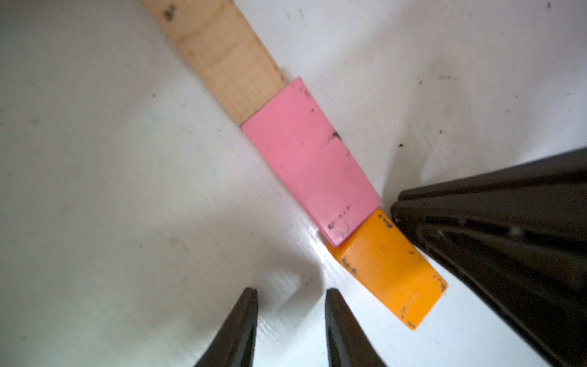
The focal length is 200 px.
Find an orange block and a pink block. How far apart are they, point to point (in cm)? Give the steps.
Orange block: pixel (378, 255), depth ≈ 9.0 cm
Pink block: pixel (292, 134), depth ≈ 7.8 cm
Offset across the image ≈ 6.0 cm
Depth offset = 9.0 − 7.8 = 1.2 cm
Distance = √(offset across the image² + depth offset²) = √(6.0² + 1.2²) = 6.1 cm
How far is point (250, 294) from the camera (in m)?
0.087
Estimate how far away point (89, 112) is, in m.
0.071
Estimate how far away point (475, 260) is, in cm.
8.3
